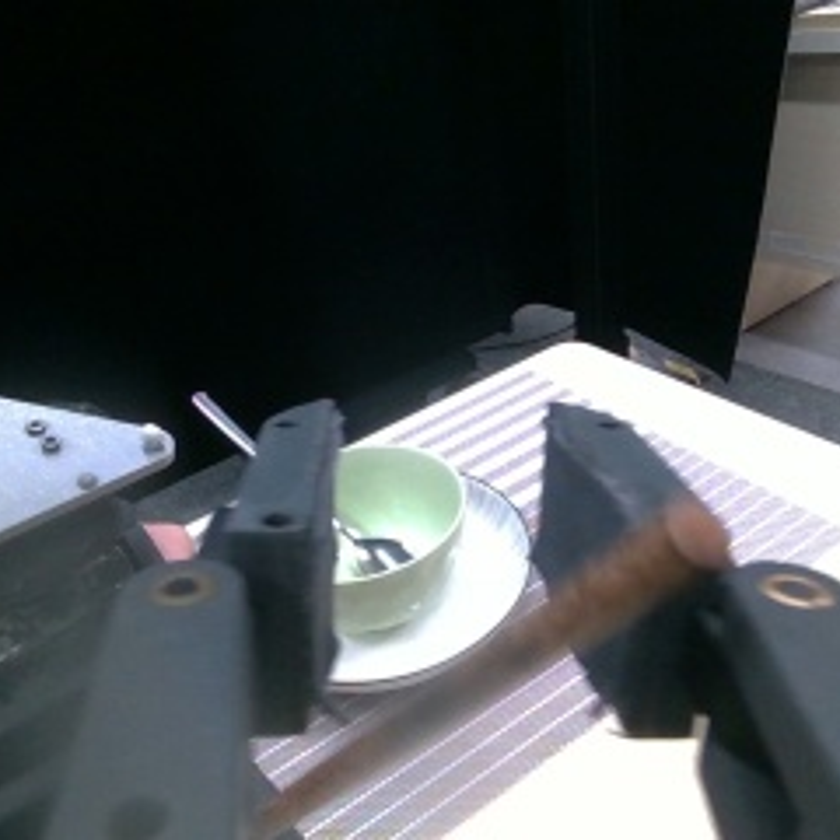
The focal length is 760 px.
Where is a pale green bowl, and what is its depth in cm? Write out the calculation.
Location: (397, 488)
Edge pixels: (396, 626), (401, 447)
Size in the image = √((401 - 396)² + (626 - 447)²) = 179 px
True size ≈ 10.8 cm
Depth = focal length · true size / size in the image = 760 · 10.8 / 179 = 45.9 cm
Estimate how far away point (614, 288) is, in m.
1.69
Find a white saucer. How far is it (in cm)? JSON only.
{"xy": [404, 656], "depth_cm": 41.4}
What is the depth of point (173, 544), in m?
0.24
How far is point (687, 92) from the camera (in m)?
1.33
